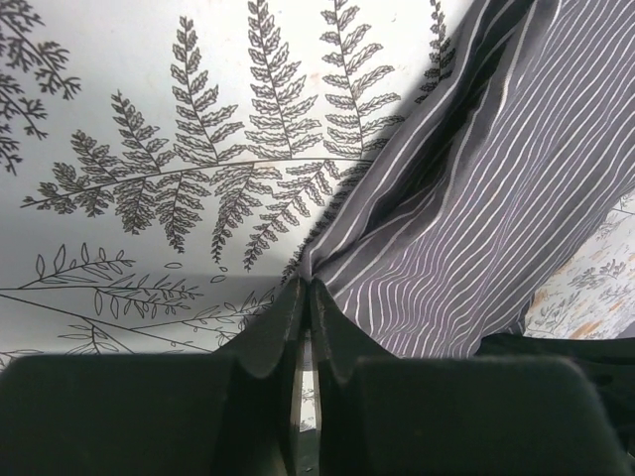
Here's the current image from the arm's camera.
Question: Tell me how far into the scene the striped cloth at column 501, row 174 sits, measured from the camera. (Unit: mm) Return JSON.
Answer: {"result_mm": 150}

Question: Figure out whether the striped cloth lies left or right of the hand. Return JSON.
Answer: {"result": "right"}

